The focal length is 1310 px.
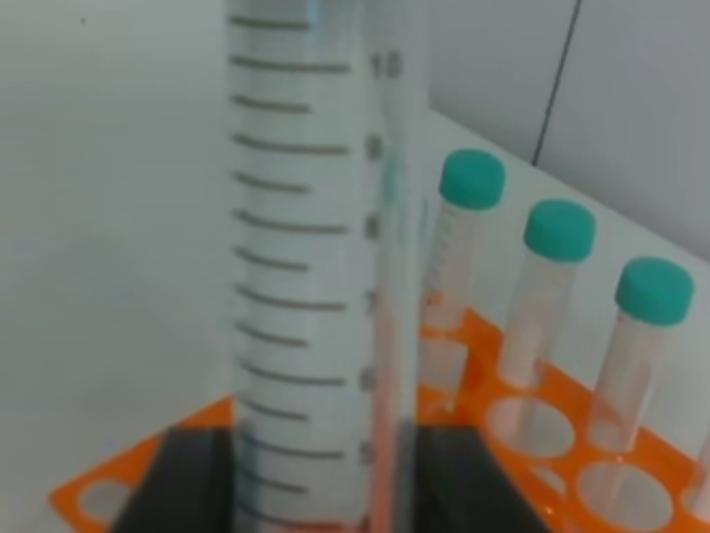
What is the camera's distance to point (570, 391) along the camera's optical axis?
0.45 meters

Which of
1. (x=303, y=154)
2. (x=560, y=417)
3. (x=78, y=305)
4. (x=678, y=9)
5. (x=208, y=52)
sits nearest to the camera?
(x=303, y=154)

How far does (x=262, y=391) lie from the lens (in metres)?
0.11

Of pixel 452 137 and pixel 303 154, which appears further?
pixel 452 137

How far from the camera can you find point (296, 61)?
96 millimetres

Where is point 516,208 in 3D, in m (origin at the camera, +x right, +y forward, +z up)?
(0.078, 0.640, 0.028)

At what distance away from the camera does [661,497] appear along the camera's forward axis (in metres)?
0.43

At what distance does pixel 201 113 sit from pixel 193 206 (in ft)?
0.28

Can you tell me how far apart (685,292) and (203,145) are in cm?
31.5

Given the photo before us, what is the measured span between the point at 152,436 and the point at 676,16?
11.81 inches

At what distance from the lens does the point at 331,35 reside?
0.313ft

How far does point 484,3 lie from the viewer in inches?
25.73

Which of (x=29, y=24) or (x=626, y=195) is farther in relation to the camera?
(x=29, y=24)

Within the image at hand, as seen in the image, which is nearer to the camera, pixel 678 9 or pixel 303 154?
pixel 303 154

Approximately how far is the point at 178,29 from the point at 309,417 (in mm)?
661

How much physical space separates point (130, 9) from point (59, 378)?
321 mm

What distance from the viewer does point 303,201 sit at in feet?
0.33

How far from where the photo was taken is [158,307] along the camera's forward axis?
538mm

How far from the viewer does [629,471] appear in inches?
16.80

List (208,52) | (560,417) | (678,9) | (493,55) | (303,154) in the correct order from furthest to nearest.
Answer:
(208,52) > (493,55) > (678,9) > (560,417) > (303,154)

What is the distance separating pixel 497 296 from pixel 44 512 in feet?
0.74

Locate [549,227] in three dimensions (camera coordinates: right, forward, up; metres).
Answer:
(0.060, 0.410, 0.012)

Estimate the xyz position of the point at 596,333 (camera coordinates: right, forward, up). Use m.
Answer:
(0.104, 0.578, -0.028)
